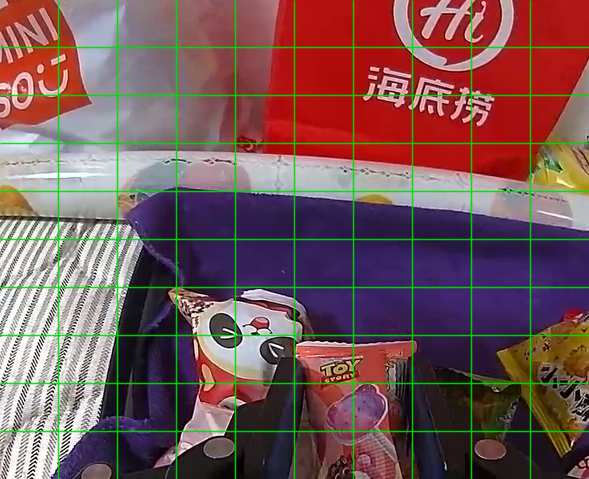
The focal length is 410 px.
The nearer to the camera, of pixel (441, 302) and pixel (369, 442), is pixel (369, 442).
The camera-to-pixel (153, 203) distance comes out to 21.5 cm.
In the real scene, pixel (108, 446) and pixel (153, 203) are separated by 13.2 cm, point to point.
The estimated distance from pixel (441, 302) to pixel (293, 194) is 11.0 cm.
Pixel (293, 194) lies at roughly 24.1 cm from the camera.
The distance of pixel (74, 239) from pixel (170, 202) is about 8.3 cm.
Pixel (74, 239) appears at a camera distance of 24.5 cm.
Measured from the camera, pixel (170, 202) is 22.2 cm away.
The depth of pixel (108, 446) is 11.8 cm.
